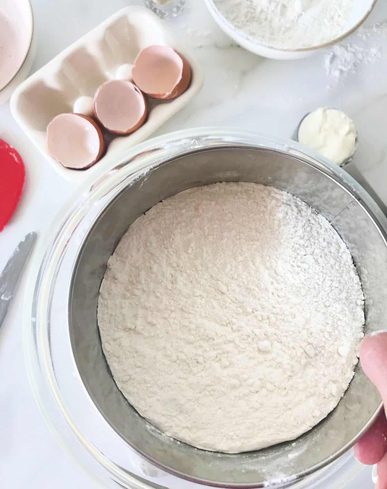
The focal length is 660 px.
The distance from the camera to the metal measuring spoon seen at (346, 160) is 20.3 inches.
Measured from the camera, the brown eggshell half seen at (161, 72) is 20.2 inches away.
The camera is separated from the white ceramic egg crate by 21.2 inches.
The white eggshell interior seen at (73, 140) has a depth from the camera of 20.2 inches.
